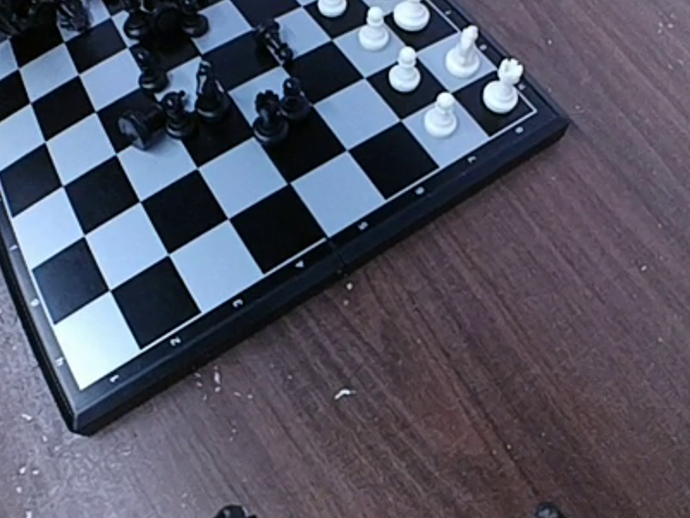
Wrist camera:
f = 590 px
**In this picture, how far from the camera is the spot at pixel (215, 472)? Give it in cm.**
23.6 cm.

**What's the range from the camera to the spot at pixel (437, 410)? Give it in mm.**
247 mm.

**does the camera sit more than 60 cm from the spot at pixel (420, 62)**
No.

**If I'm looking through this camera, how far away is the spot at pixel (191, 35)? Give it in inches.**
11.7 in.

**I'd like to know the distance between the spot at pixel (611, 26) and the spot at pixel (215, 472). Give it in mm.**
343 mm.

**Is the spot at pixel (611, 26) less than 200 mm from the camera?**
No.

